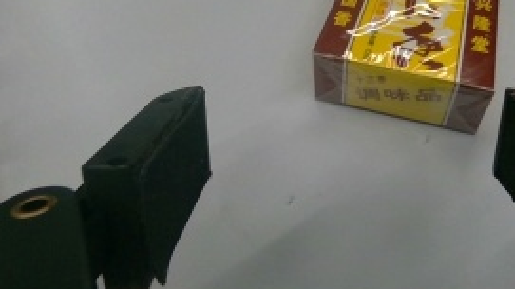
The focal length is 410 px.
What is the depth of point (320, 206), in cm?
12.8
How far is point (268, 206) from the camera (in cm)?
12.8
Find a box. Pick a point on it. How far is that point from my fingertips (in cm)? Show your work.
Where the fingertips would meet: pixel (347, 117), depth ≈ 11.4 cm
Box: pixel (405, 46), depth ≈ 13.7 cm
Ahead = object depth − fingertip depth = 13.7 − 11.4 = 2.3 cm
Right of the fingertips ≈ 2.1 cm
Down from the fingertips ≈ -2.2 cm
Distance = √(ahead² + right² + down²) = √(2.3² + 2.1² + (-2.2)²) = 3.8 cm
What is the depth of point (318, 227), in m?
0.124
